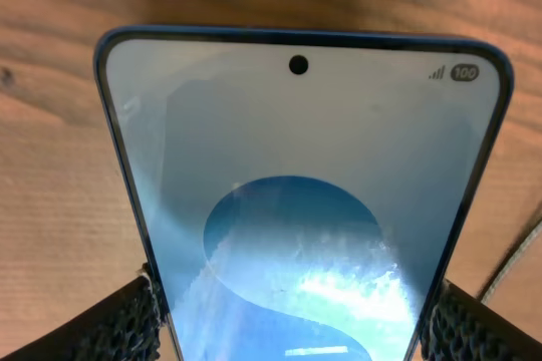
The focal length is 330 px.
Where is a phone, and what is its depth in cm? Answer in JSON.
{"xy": [305, 138], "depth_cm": 7.0}
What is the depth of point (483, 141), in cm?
7.0
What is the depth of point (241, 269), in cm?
8.7
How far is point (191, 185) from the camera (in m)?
0.076
